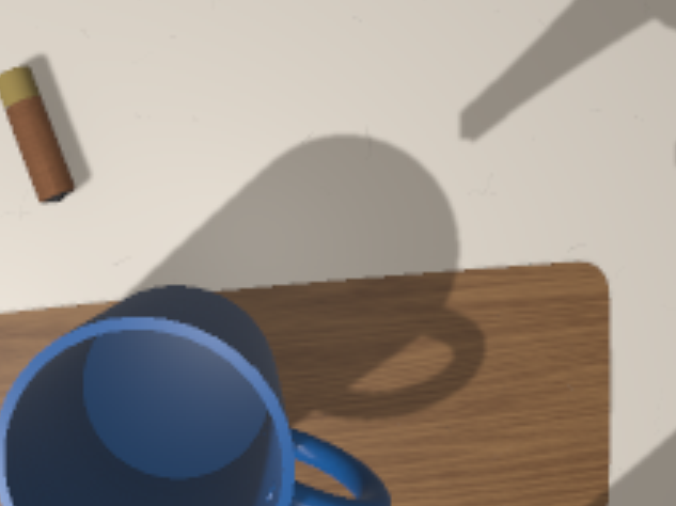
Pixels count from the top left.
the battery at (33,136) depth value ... 262 mm
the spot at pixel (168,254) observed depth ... 283 mm
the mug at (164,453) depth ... 280 mm
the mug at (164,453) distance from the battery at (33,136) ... 126 mm
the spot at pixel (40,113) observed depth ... 264 mm
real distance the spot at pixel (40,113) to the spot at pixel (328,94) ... 104 mm
